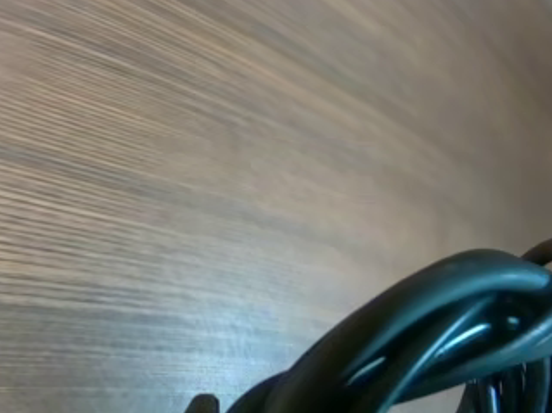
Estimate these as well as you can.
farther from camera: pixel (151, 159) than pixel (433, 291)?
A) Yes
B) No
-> A)
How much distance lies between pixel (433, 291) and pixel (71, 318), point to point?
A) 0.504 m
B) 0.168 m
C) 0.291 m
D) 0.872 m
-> B)
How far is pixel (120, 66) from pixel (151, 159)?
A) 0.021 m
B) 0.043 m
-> B)
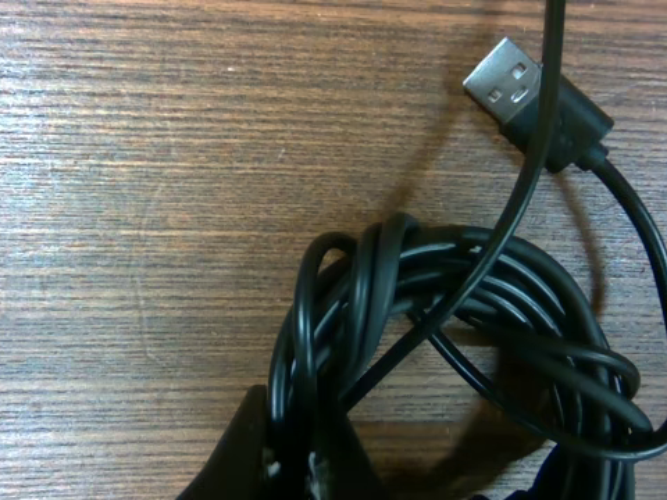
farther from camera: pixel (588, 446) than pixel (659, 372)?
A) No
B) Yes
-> A)
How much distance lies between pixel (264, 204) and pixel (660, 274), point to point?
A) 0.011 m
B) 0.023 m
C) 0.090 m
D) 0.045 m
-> C)
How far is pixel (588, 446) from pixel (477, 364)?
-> 0.027 m
